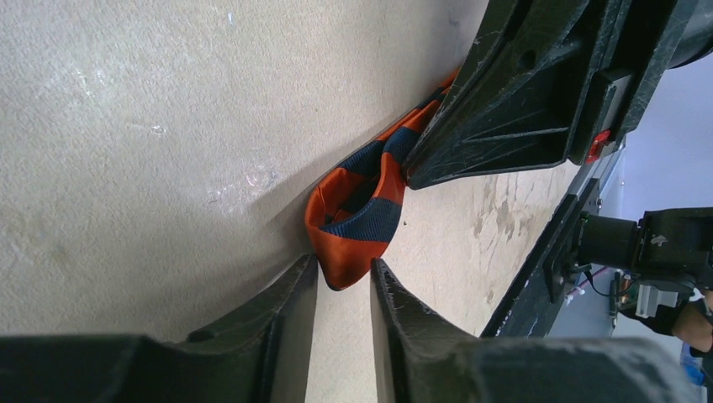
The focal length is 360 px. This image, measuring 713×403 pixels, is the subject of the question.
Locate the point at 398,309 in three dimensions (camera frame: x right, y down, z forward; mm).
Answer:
(9, 26, 90)

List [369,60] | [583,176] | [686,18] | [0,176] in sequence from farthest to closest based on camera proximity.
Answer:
[583,176]
[369,60]
[686,18]
[0,176]

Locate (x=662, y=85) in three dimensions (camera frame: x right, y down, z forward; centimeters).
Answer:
(48.0, -18.7, 57.0)

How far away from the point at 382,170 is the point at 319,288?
2.53 inches

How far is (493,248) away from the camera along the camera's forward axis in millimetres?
317

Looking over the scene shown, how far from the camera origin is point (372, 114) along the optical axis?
0.600ft

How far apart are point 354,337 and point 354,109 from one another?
12.2 cm

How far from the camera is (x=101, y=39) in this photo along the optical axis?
0.331ft

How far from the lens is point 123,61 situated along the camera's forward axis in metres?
0.105

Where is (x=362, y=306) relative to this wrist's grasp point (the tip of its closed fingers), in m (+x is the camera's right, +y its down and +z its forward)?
(0.008, 0.033, 0.053)

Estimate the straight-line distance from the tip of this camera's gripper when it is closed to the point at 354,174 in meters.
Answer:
0.046

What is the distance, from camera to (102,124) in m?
0.104

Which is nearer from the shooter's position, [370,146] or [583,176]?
[370,146]

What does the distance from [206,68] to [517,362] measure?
5.00 inches

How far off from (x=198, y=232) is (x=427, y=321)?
0.088 m

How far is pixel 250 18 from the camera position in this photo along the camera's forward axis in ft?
0.428

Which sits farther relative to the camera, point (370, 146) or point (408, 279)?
point (408, 279)

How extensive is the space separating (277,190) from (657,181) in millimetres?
755

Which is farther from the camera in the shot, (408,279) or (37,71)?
(408,279)

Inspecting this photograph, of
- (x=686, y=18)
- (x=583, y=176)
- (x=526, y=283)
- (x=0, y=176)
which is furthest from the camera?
(x=583, y=176)

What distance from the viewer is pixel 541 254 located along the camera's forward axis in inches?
16.27

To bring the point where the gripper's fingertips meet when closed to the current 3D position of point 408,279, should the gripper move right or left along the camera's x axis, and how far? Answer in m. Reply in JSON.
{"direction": "right", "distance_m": 0.037}

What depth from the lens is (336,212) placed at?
0.167 m

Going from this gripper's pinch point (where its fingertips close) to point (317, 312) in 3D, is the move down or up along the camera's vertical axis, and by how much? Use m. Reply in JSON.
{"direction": "down", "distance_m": 0.029}

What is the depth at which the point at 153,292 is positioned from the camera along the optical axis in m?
0.121

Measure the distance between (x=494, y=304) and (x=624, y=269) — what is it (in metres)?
0.213

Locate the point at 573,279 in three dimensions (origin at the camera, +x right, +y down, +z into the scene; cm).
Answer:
(29.3, 10.6, 49.8)
